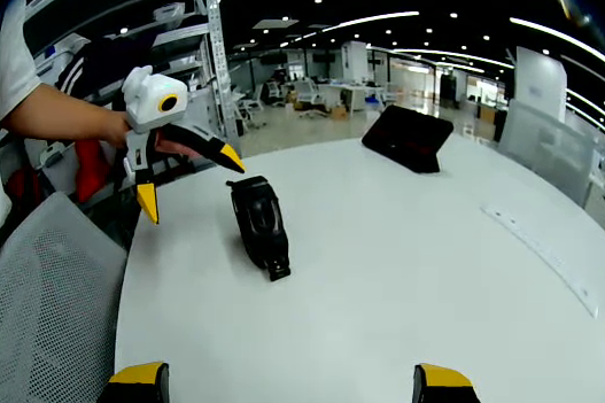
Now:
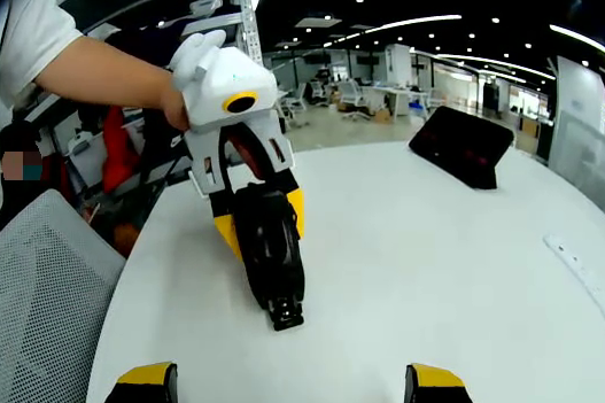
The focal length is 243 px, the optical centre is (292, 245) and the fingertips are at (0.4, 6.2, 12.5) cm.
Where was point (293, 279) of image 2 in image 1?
[281, 244]
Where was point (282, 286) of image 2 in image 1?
[274, 250]
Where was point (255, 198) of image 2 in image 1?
[247, 187]
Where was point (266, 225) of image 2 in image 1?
[259, 206]
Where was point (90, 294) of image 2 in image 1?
[98, 285]
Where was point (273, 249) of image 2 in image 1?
[266, 221]
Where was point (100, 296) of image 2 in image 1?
[109, 286]
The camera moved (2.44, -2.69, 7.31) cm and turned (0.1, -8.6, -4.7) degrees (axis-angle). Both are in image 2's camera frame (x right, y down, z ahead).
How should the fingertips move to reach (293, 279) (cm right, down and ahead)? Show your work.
Match in image 1: (281, 244)
Lens distortion: small
Without the rotation = (281, 244) rotated by (-0.1, 8.6, 4.7) degrees = (318, 245)
Shift in y = 245 - 279 = -34 px
Pixels from centre = 245 - 245 = 0 px
Depth = (focal length * move down - pixels from centre * move ahead) / shift = (243 * (-2.69) - 0 * 7.31) / (-34) = (-653.67 - 0) / (-34) = -653.67 / (-34) = 19.2 cm
Right of the camera = (x - centre x) * depth / focal length = (293 - 292) * 19.2 / 243 = 0.1 cm
Down from the camera = (y - centre y) * depth / focal length = (279 - 245) * 19.2 / 243 = 2.7 cm
From the fingertips = (right, down, depth) - fingertips = (0.1, 2.7, 19.2) - (0.4, 6.2, 12.5) = (-0.3, -3.5, 6.7) cm
Would the fingertips close on that exact spot? no
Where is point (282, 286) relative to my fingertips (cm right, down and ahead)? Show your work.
Match in image 1: (274, 250)
Lens distortion: small
Without the rotation = (274, 250) rotated by (-0.1, 8.6, 4.7) degrees = (310, 250)
Shift in y = 250 - 286 = -36 px
Pixels from centre = 250 - 245 = 5 px
Depth = (focal length * move down - pixels from centre * move ahead) / shift = (243 * (-2.69) - 5 * 7.31) / (-36) = (-653.67 - 36.55) / (-36) = -690.22 / (-36) = 19.2 cm
Right of the camera = (x - centre x) * depth / focal length = (282 - 292) * 19.2 / 243 = -0.8 cm
Down from the camera = (y - centre y) * depth / focal length = (286 - 245) * 19.2 / 243 = 3.2 cm
From the fingertips = (right, down, depth) - fingertips = (-0.8, 3.2, 19.2) - (0.4, 6.2, 12.5) = (-1.2, -3.0, 6.7) cm
Would the fingertips close on that exact spot? no
